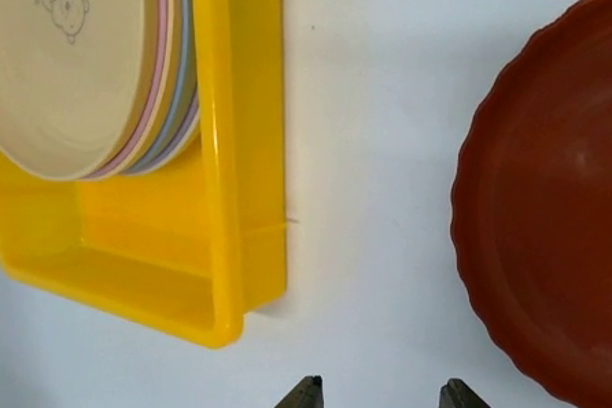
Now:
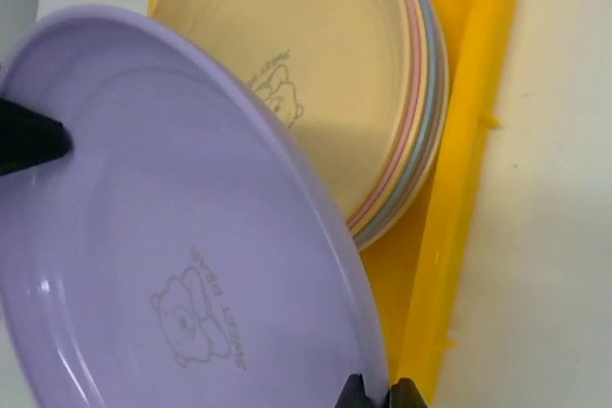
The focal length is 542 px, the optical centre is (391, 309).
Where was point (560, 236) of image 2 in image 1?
[362, 95]
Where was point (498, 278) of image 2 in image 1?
[318, 150]
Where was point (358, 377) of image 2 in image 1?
on the gripper
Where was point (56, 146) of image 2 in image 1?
out of view
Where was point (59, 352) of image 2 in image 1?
out of view
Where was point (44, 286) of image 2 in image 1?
out of view
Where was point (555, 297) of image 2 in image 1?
[368, 160]
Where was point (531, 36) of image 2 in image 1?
out of view
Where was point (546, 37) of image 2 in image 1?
out of view
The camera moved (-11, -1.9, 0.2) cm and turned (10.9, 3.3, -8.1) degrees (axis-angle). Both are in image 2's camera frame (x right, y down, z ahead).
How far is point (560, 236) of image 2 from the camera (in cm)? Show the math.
Same point in image 1: (362, 95)
Lens distortion: small
Without the rotation = (362, 95) rotated by (-10.9, -3.3, 8.1) degrees = (355, 202)
Disparity in x = 355 − 560 = -205 px
Pixels from centre = 355 − 391 = -36 px
Depth = (focal length × move right − pixels from centre × move ahead) ÷ disparity = (542 × (-11) − (-36) × 0.2) ÷ (-205) = (-5962 − (-7.2)) ÷ (-205) = -5954.8 ÷ (-205) = 29.0 cm
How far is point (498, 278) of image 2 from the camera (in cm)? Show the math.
Same point in image 1: (318, 150)
Lens distortion: small
Without the rotation = (318, 150) rotated by (-10.9, -3.3, 8.1) degrees = (305, 246)
Disparity in x = 305 − 498 = -193 px
Pixels from centre = 305 − 391 = -86 px
Depth = (focal length × move right − pixels from centre × move ahead) ÷ disparity = (542 × (-11) − (-86) × 0.2) ÷ (-193) = (-5962 − (-17.2)) ÷ (-193) = -5944.8 ÷ (-193) = 30.8 cm
